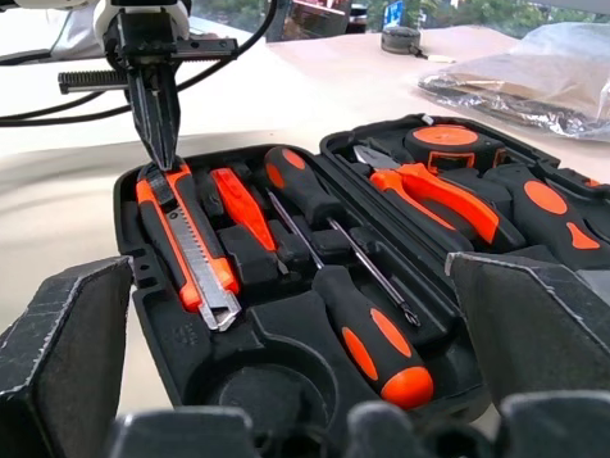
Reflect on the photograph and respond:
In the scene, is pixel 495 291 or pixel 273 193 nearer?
pixel 495 291

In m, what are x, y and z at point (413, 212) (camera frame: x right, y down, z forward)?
(0.061, -0.009, 0.294)

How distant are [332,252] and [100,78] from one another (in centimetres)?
20.0

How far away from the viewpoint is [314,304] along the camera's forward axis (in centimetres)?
23.4

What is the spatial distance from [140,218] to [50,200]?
10.4 cm

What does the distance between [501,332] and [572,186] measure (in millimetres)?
278

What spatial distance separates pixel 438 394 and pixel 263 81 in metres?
0.485

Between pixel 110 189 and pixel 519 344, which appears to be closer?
pixel 519 344

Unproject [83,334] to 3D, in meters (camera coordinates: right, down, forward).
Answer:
(-0.031, 0.015, 0.068)

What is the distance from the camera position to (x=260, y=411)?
190 mm

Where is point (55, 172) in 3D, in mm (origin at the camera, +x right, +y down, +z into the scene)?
(-199, -46, 390)

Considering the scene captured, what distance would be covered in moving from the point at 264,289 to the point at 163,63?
0.166m

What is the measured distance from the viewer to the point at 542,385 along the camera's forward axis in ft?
0.242

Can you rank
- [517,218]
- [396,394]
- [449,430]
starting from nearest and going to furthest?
1. [449,430]
2. [396,394]
3. [517,218]

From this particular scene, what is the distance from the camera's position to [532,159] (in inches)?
14.36

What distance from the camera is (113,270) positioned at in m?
0.087

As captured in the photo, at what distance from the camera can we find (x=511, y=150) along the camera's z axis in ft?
1.234

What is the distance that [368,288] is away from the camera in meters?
0.258

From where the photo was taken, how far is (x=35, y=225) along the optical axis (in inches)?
12.79

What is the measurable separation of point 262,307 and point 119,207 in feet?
0.387

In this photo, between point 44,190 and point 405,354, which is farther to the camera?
point 44,190

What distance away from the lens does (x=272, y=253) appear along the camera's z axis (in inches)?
10.70

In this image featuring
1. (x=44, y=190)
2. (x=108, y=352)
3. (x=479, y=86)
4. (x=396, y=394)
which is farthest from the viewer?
(x=479, y=86)
